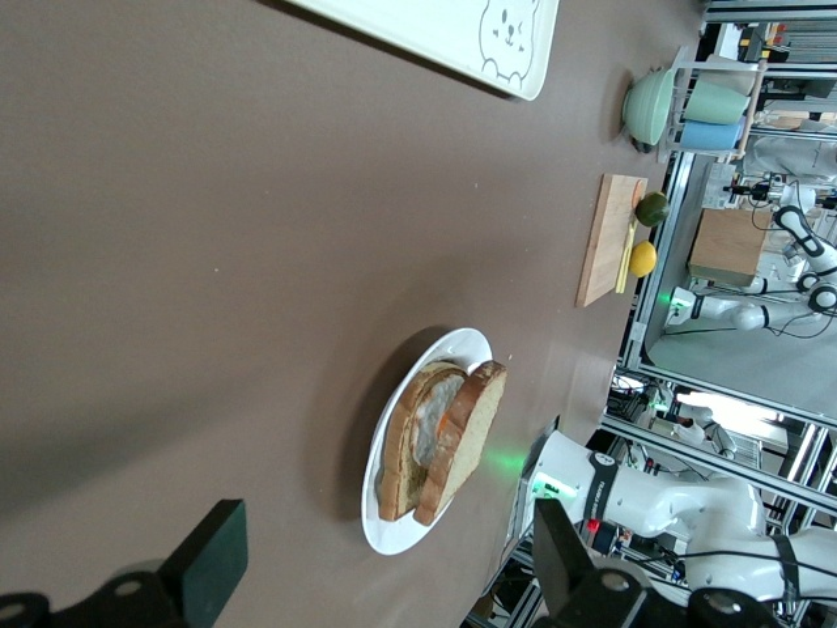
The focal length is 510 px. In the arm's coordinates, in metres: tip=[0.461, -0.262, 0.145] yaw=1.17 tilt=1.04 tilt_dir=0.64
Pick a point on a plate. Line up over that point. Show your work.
Plate: pixel (394, 527)
Going straight down, the gripper lands at: (132, 364)
Gap right in the picture ≈ 0.151 m
Gap up in the picture ≈ -0.270 m
Picture right, in the arm's axes = (cos(yaw), sin(yaw)) = (cos(1.17), sin(1.17)) = (0.390, 0.921)
Picture up, in the arm's axes = (-sin(yaw), cos(yaw)) = (-0.921, 0.390)
Move = gap right × picture right + gap up × picture up = 0.151 × (0.390, 0.921) + (-0.270) × (-0.921, 0.390) = (0.308, 0.034) m
Goal = tip + move = (0.461, -0.262) + (0.308, 0.034) = (0.769, -0.228) m
Length of the move = √(0.308² + 0.034²) = 0.310 m
Lined up before the move (within 0.02 m)? 0.310 ≥ 0.02, so no
